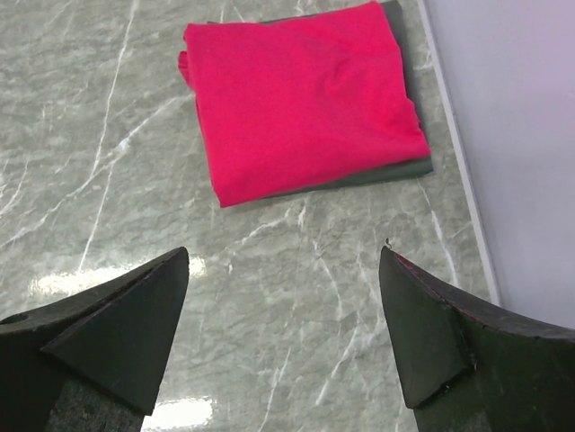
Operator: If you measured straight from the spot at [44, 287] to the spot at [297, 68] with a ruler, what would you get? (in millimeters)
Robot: about 345 millimeters
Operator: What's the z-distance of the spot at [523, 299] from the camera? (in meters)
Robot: about 0.333 meters
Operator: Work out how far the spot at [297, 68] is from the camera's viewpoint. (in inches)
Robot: about 14.0 inches
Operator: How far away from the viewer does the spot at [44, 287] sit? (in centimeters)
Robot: about 36.4 centimeters
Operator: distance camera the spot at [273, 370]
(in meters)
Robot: about 0.345 meters
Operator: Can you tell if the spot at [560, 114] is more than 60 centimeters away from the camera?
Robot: no
